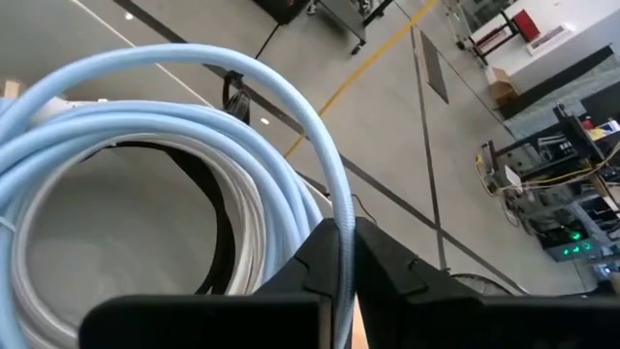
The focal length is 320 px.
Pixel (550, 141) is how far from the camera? About 3.38m.
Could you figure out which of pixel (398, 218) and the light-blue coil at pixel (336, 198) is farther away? Pixel (398, 218).
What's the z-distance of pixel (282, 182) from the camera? About 0.13m.
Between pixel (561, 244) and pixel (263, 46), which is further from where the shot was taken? Pixel (561, 244).
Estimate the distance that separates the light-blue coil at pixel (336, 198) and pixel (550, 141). About 4.21m.
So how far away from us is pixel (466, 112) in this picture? About 3.95m.
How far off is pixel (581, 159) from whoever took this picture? About 3.15m.
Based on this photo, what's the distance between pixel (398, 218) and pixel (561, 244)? About 2.73m.
